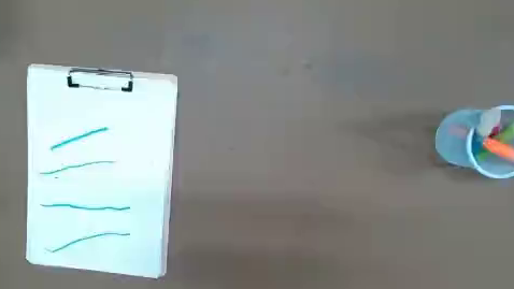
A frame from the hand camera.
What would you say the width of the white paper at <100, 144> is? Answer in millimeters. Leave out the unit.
218

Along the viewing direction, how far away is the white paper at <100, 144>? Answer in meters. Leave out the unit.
0.620

